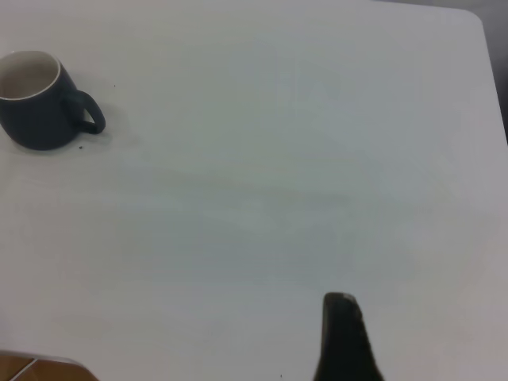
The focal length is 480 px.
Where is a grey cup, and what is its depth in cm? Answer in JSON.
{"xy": [36, 99], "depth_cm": 49.6}
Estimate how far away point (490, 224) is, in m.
0.513
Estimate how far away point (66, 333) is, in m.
0.452
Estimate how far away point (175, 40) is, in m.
0.651
